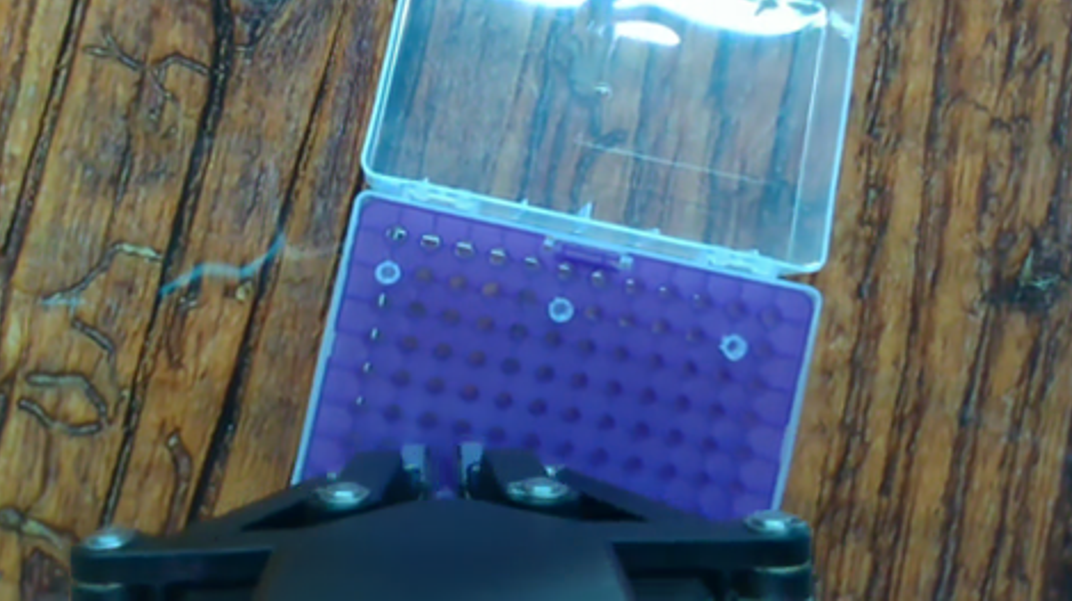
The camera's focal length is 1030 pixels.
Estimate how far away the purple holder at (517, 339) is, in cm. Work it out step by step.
Actual size ≈ 12.1 cm
Edges: (327, 335), (795, 433)
Size in the image = √((795 − 327)² + (433 − 335)²) = 478 px
Distance = focal length × actual size ÷ size in the image = 1030 × 12.1 ÷ 478 = 26.1 cm
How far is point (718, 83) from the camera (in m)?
0.305
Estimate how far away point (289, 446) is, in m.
0.301
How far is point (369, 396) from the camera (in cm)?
25.6
